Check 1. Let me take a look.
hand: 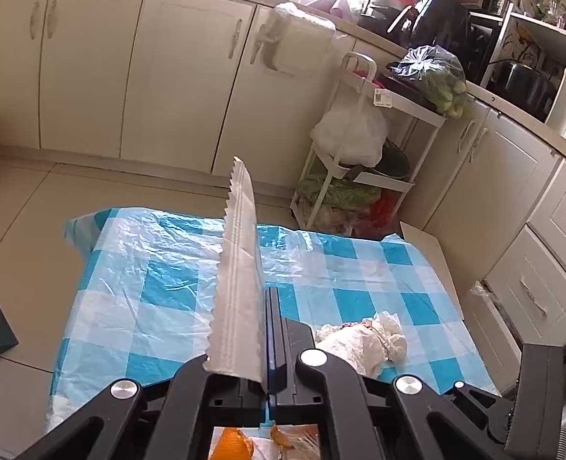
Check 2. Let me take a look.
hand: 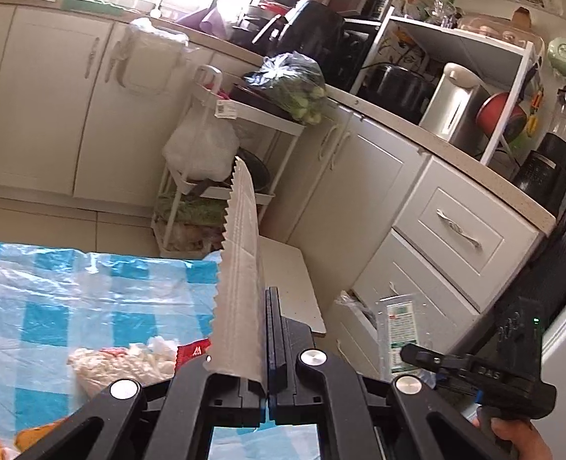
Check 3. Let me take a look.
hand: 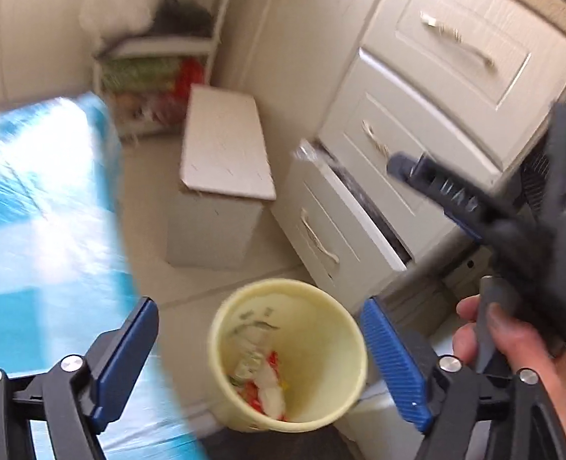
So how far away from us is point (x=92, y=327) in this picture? 0.153 meters
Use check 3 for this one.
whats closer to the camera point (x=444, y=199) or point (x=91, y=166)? point (x=444, y=199)
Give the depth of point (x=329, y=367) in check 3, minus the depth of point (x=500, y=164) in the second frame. -0.447 meters
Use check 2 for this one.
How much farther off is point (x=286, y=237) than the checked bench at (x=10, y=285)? 0.875 meters
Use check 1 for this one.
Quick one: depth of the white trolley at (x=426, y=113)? 0.859 meters
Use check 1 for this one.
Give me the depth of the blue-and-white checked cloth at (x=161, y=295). 0.283 meters
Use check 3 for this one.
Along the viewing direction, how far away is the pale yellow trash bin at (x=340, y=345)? 0.444 meters
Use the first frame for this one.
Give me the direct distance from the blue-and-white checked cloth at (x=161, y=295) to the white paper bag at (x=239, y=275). 0.223 meters
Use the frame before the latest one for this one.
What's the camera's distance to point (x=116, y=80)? 0.804 meters
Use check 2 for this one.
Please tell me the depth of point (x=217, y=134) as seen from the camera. 0.856 meters
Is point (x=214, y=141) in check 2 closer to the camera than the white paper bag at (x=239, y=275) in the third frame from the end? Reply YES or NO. NO
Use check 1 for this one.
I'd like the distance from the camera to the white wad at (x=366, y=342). 0.248 meters
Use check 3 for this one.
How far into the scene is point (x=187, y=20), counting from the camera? 0.707 meters
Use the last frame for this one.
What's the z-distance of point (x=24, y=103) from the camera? 0.712 meters
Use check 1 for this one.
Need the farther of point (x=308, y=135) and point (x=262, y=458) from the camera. point (x=308, y=135)
